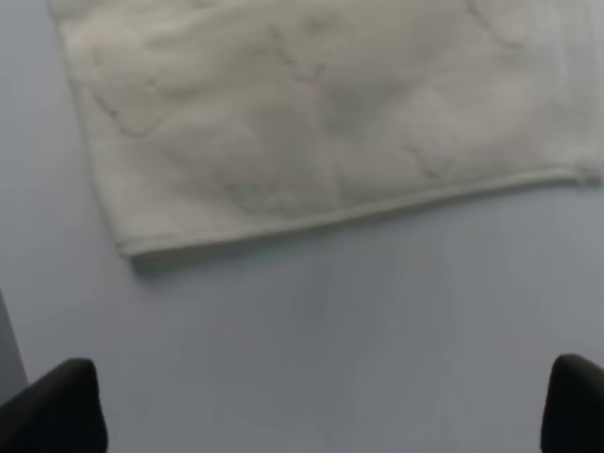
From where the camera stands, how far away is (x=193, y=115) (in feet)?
0.879

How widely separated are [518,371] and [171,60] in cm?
20.9

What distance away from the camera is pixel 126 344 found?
291mm

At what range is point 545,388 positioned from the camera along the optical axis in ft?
0.828

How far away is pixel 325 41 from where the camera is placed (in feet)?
0.835

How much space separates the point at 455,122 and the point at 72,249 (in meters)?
0.195

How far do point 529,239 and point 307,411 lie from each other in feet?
0.422

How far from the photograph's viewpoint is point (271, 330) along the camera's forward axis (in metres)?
0.275

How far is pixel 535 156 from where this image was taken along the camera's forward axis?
9.61 inches

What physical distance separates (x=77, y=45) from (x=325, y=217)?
14.3 cm

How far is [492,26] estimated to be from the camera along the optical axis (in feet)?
0.788

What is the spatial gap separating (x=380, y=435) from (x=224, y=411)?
0.077 metres

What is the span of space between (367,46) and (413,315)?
121 millimetres

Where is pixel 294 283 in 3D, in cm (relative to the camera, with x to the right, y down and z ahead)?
(-0.4, 2.6, 27.0)

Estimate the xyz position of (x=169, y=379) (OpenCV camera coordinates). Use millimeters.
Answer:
(-67, 76, 289)

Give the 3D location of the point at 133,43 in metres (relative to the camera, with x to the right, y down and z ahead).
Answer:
(-0.079, -0.086, 0.269)

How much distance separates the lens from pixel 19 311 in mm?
302

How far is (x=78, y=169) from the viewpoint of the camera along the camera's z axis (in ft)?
0.935
